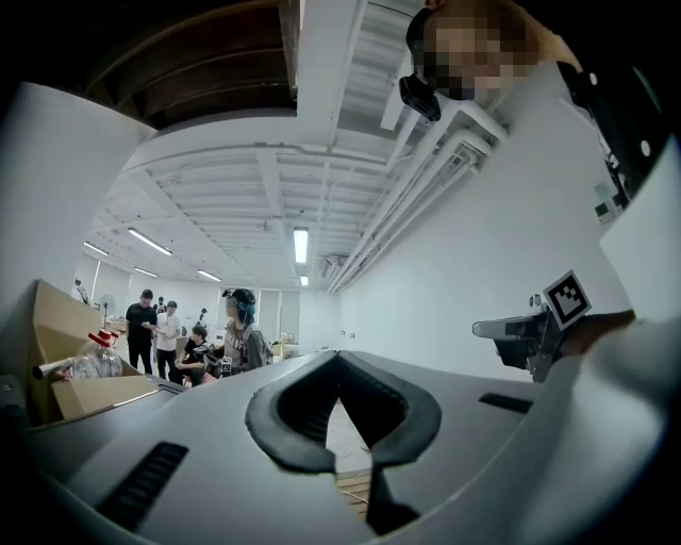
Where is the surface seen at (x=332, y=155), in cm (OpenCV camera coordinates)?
(-3.0, -84.3, 99.6)

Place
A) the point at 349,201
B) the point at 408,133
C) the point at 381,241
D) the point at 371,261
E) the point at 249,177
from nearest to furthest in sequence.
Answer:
the point at 408,133 < the point at 249,177 < the point at 349,201 < the point at 381,241 < the point at 371,261

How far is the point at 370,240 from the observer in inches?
88.97

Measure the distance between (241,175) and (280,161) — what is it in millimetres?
487

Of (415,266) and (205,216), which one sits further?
(205,216)

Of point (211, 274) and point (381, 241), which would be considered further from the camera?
point (211, 274)

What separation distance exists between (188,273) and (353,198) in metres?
4.848

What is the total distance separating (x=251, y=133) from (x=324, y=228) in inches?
68.01

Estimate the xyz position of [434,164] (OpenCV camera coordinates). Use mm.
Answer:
(722, -808, 942)

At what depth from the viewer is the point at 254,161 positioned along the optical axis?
127.8 cm

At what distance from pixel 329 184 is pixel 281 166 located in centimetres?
53.9

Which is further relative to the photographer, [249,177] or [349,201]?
[349,201]

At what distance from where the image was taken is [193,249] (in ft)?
9.556

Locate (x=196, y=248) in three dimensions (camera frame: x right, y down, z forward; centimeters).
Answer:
(-313.3, -56.5, 289.4)

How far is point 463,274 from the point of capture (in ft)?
3.603

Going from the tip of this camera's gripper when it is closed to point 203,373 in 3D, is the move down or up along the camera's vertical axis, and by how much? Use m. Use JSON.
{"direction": "down", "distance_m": 1.494}

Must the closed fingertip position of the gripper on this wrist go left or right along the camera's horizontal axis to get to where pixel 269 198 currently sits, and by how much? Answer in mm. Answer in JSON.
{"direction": "left", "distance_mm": 718}

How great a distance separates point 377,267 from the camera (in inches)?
109.97

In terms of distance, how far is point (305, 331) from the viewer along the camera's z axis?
4.526 meters

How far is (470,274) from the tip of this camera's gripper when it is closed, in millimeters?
1373

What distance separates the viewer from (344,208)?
79.44 inches

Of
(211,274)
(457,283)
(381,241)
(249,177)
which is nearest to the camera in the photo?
(457,283)

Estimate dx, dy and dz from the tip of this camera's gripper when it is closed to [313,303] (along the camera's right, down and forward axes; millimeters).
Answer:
(-702, 841, 4566)

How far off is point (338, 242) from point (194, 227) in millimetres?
2596

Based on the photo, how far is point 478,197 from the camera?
2.996 feet

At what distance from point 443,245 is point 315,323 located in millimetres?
4046

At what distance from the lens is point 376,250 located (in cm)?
264.4
